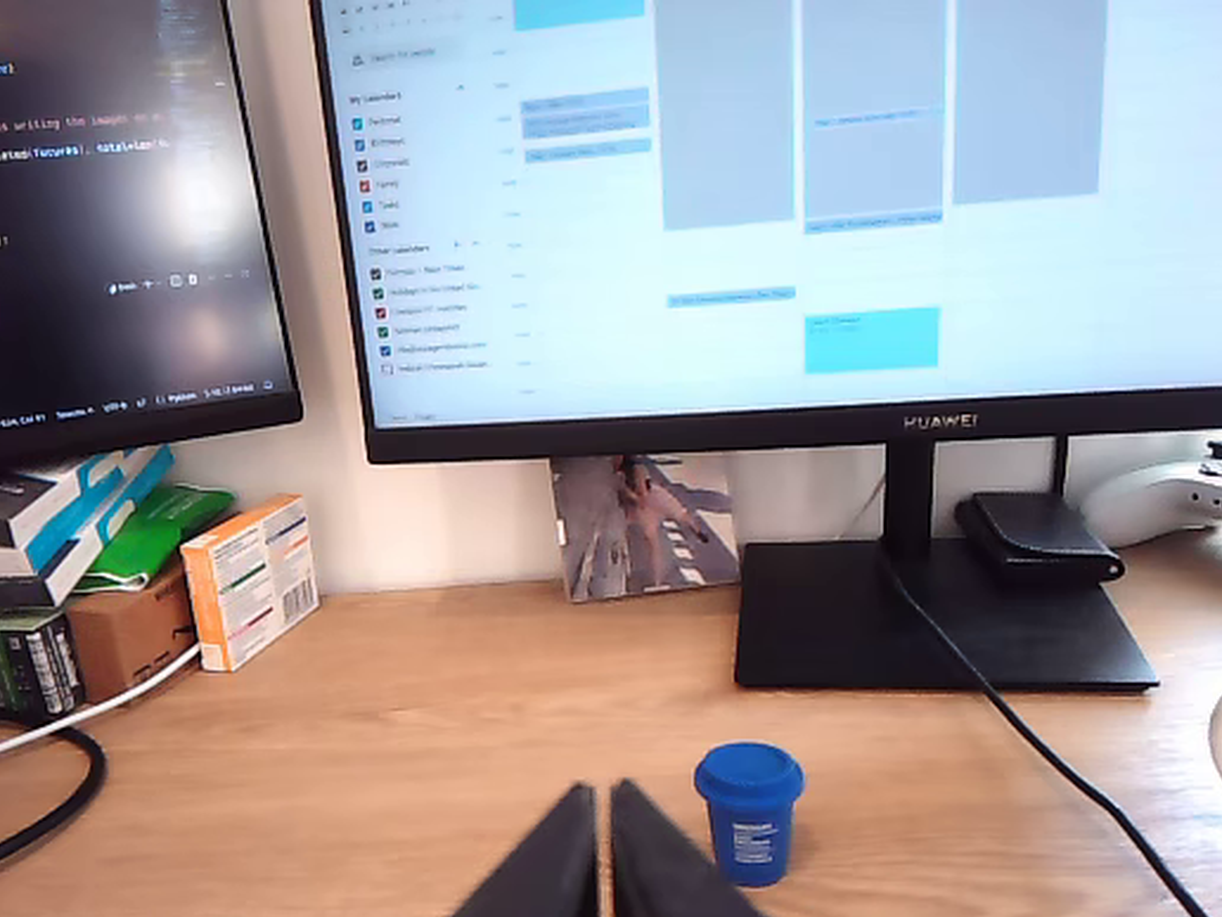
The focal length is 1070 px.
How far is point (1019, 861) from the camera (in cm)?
36.7
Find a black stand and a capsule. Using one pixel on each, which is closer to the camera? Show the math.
Black stand: pixel (834, 626), depth ≈ 53.2 cm
Capsule: pixel (749, 813), depth ≈ 35.0 cm
Depths: 35.0 < 53.2
Closer: capsule
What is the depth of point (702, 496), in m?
0.60
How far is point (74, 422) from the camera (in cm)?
53.1
